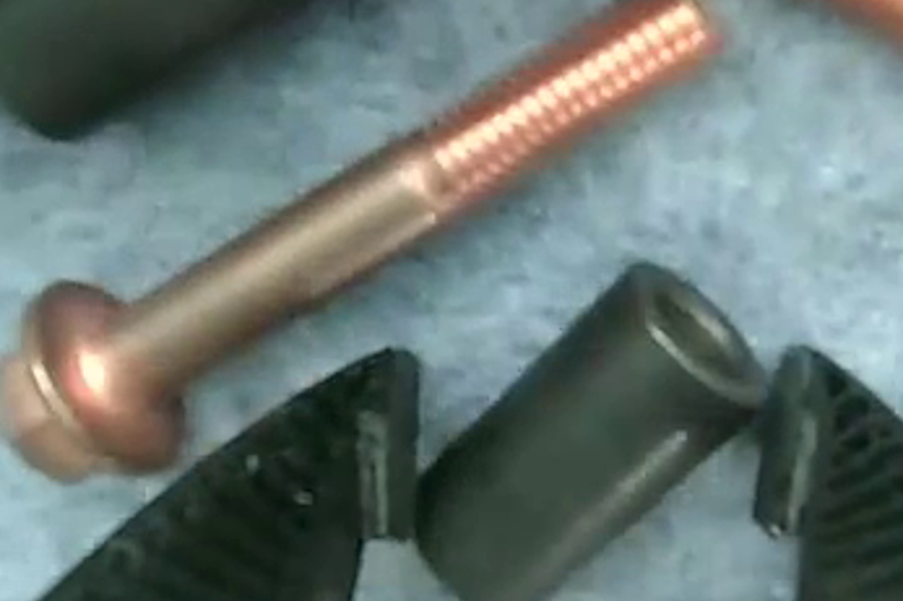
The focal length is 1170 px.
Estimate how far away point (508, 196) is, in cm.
11.1
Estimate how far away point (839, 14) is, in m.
0.10
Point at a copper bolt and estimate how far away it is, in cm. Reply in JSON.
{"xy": [89, 396], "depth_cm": 10.6}
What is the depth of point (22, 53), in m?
0.09
